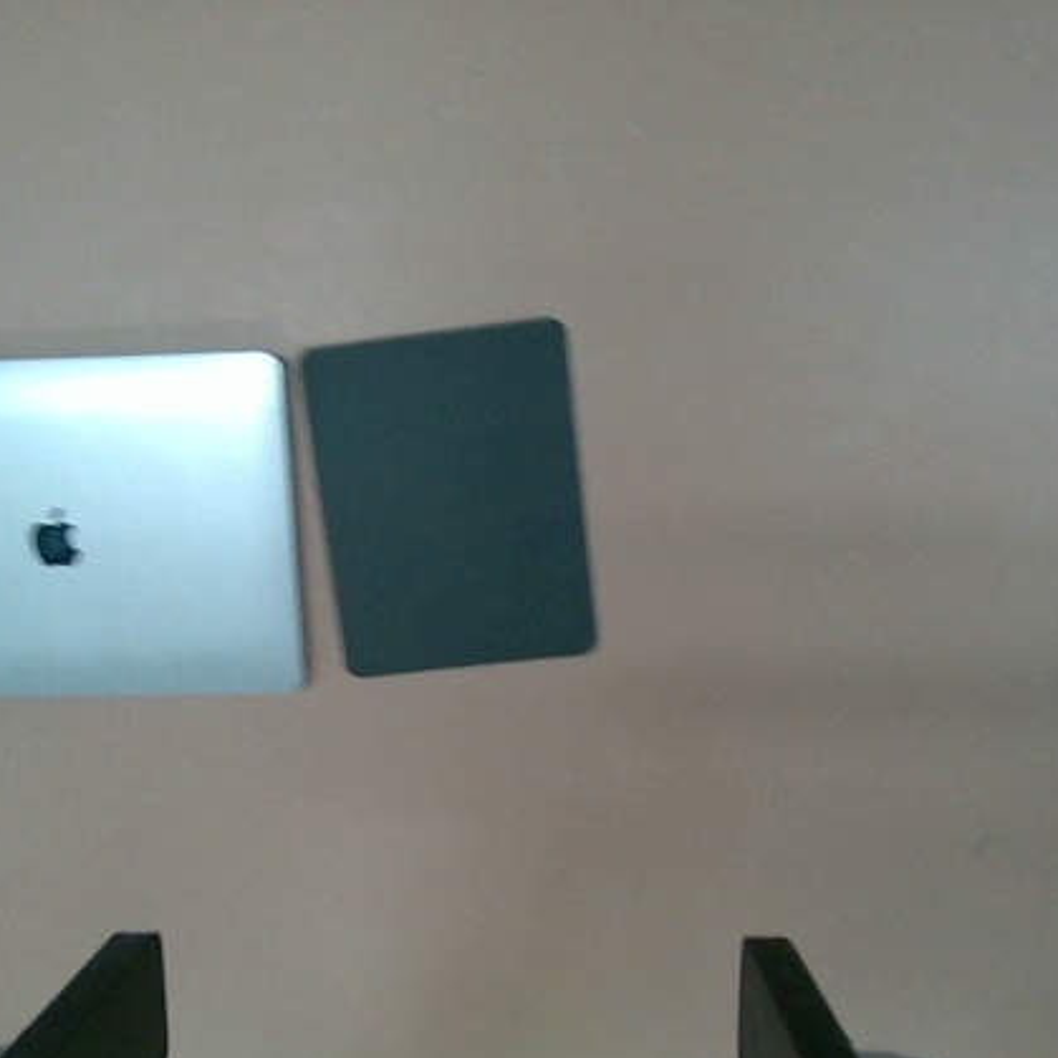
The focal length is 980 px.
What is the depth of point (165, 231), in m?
0.578
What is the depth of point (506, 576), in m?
0.617
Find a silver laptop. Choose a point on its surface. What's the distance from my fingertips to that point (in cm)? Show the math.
Where the fingertips would meet: at (451, 986), depth ≈ 16.4 cm
Silver laptop: at (64, 523), depth ≈ 60.9 cm
Forward = object depth − fingertip depth = 60.9 − 16.4 = 44.5 cm
Right of the fingertips ≈ -27.0 cm
Down from the fingertips ≈ -12.0 cm
Distance = √(forward² + right² + down²) = √(44.5² + (-27.0)² + (-12.0)²) = 53.4 cm
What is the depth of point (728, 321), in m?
0.583
